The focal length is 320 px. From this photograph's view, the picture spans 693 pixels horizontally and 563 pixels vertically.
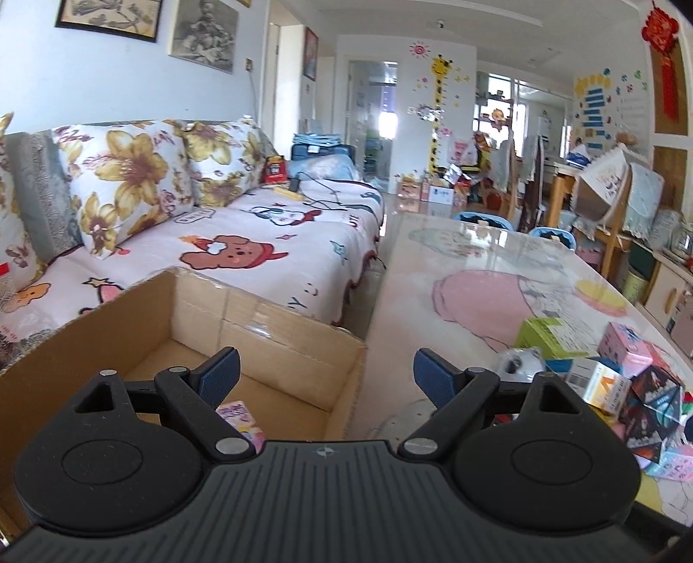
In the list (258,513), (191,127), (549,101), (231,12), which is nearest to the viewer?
(258,513)

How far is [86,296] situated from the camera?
500 millimetres

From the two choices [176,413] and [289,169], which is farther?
[289,169]

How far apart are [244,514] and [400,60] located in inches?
167.92

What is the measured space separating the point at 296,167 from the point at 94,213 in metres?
1.23

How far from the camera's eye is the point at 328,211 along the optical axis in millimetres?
1215

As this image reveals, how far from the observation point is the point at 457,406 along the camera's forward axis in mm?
73

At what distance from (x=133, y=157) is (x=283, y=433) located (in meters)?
0.83

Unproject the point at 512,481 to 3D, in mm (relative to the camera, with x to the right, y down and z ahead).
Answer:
(33, 38, 42)

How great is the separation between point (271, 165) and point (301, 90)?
4.388 feet

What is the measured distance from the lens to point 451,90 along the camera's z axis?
3255 millimetres

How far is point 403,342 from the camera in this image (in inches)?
14.06

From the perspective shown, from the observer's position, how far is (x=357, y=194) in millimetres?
1575

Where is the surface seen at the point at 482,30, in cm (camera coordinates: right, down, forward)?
(167.5, -265.9, 246.0)

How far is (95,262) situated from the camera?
0.63 m

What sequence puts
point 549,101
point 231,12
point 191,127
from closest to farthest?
point 191,127 → point 231,12 → point 549,101

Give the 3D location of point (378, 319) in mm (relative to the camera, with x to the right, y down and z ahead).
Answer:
(63, 57, 402)

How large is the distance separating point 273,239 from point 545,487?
0.92 metres

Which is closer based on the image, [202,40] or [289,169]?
[202,40]

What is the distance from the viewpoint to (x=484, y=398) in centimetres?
7.6

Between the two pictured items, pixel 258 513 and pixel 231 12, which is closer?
pixel 258 513

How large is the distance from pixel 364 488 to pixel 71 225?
982mm

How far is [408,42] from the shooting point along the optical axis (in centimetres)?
311.9
